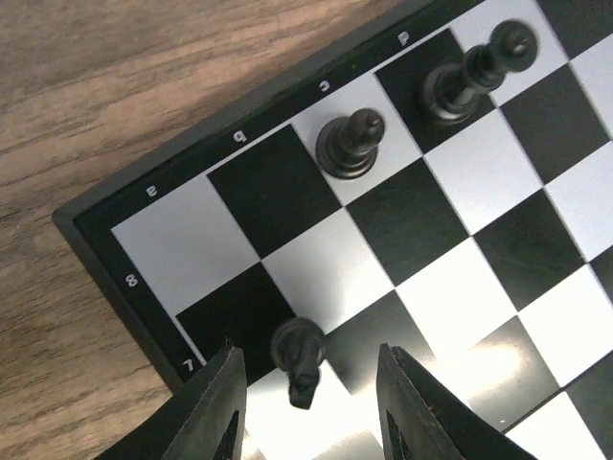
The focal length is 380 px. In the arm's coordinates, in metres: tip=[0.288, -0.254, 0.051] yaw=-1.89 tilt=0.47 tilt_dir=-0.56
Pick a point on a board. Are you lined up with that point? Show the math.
Board: at (465, 254)
Where the gripper would land: (312, 368)
Error right in the picture ≈ 0.054 m
Error up in the picture ≈ 0.027 m
Picture right, in the arm's axes = (cos(yaw), sin(yaw)) = (cos(-1.89), sin(-1.89)) = (-0.314, -0.949)
Picture up, in the arm's axes = (-sin(yaw), cos(yaw)) = (0.949, -0.314)
Move = error right * picture right + error up * picture up = 0.054 * (-0.314, -0.949) + 0.027 * (0.949, -0.314) = (0.009, -0.060) m
Goal = tip + move = (0.288, -0.254) + (0.009, -0.060) = (0.297, -0.314) m
Length of the move = sqrt(0.009^2 + (-0.060)^2) = 0.061 m
Lined up (within 0.02 m)? 0.061 >= 0.02, so no
